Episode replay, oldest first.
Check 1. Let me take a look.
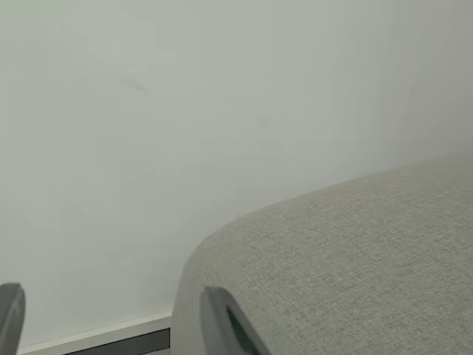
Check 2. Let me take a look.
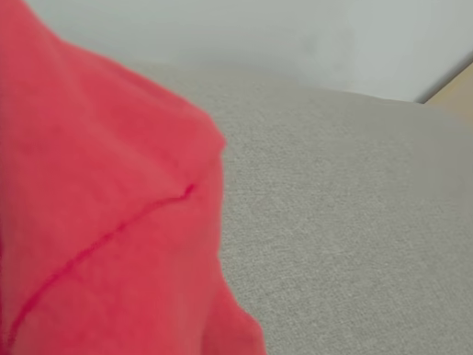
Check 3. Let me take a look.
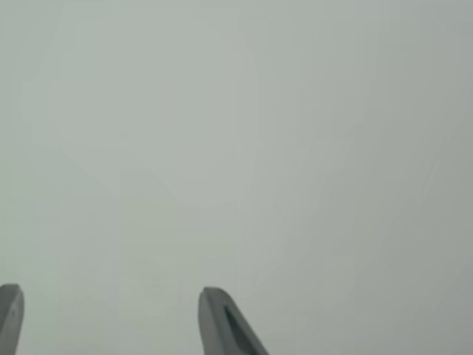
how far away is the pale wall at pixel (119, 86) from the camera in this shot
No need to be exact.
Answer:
I'd say 25 in.
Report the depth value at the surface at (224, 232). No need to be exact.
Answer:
It's roughly 27 in from the lens.
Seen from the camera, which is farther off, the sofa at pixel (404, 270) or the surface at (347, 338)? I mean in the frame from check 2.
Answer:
The sofa at pixel (404, 270), it's more distant.
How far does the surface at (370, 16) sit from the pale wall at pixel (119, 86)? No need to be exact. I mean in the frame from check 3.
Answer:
I'd say 13 in.
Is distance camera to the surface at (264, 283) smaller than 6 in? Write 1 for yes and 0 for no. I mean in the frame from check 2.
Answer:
0
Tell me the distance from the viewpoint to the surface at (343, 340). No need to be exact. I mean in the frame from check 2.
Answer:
It's 10 in away.
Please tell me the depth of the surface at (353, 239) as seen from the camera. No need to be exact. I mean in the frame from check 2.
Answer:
Somewhere near 13 in.
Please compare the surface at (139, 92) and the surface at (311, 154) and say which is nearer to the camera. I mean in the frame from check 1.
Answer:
Should be the surface at (139, 92).
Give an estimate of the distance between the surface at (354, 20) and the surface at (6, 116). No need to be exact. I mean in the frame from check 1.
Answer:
About 17 in, straight-line.
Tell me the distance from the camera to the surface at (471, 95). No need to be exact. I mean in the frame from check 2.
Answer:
The surface at (471, 95) sits about 40 in away.
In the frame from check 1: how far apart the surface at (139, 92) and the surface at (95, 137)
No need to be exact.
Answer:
Around 3 in, point to point.
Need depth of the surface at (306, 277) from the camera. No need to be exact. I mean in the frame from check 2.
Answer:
Looks like 11 in.
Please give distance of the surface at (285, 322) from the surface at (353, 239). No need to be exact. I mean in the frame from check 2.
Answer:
4 in or so.
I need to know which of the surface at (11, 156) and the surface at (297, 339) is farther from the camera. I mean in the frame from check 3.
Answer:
The surface at (297, 339), by depth.
